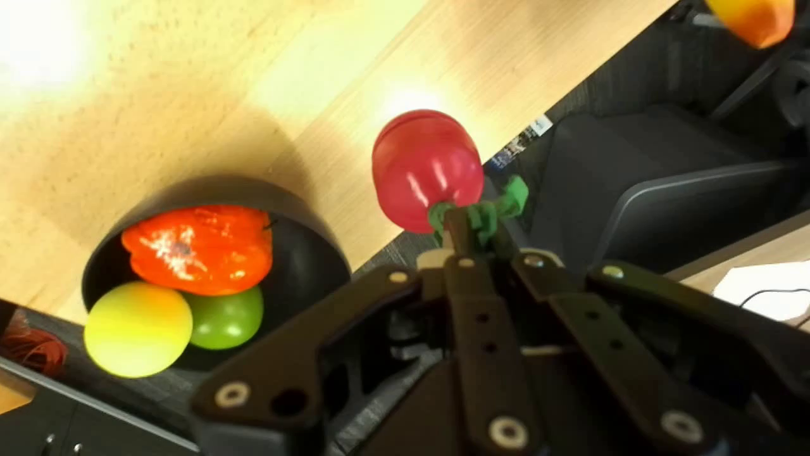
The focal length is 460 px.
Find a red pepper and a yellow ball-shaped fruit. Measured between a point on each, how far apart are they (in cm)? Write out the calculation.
Red pepper: at (200, 247), depth ≈ 27.8 cm
Yellow ball-shaped fruit: at (139, 318), depth ≈ 28.3 cm
Difference in the image plane ≈ 5.9 cm
Depth difference = 28.3 − 27.8 = 0.5 cm
Total distance = √(difference in the image plane² + depth difference²) = √(5.9² + 0.5²) = 5.9 cm
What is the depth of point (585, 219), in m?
1.257
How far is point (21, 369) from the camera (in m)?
1.446
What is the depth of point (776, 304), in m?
0.986
